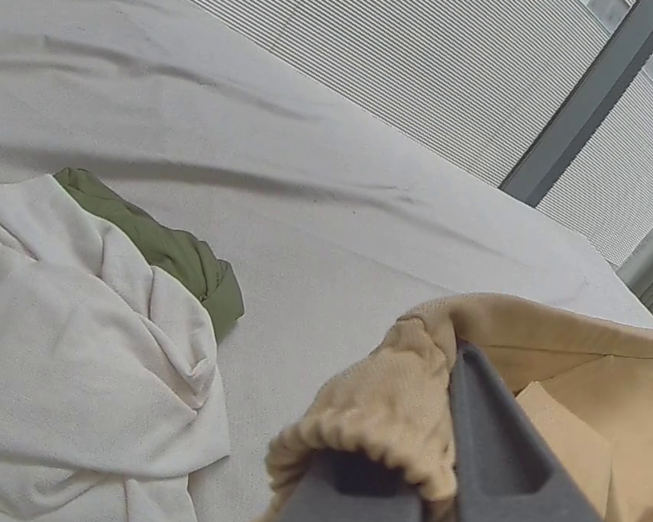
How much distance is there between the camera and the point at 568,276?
2.785 ft

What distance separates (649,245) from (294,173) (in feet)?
5.370

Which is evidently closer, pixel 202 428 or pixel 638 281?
pixel 202 428

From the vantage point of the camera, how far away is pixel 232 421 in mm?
266

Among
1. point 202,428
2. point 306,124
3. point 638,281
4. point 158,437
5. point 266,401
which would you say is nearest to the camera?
point 158,437

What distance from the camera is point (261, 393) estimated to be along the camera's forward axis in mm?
291

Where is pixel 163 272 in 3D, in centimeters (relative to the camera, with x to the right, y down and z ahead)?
(-10.8, 1.1, 26.7)

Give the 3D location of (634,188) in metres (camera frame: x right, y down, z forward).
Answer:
(1.223, -0.225, 1.263)

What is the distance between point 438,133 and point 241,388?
1.126 m

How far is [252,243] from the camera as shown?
0.396 metres

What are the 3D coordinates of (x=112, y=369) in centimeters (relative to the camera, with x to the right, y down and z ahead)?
(-10.9, 5.9, 20.1)

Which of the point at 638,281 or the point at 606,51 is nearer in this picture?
the point at 606,51

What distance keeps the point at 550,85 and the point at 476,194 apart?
58.4 centimetres

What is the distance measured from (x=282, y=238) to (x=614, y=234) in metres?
1.574

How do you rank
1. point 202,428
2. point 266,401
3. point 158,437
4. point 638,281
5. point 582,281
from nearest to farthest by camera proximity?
1. point 158,437
2. point 202,428
3. point 266,401
4. point 582,281
5. point 638,281

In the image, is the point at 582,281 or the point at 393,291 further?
the point at 582,281

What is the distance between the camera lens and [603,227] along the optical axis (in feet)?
4.489

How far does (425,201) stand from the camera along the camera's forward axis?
0.725 m

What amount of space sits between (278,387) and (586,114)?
132.3 cm

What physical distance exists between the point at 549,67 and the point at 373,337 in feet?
3.963

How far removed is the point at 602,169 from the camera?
3.978 feet

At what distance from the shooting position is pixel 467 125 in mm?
1194

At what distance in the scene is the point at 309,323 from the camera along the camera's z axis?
363 millimetres
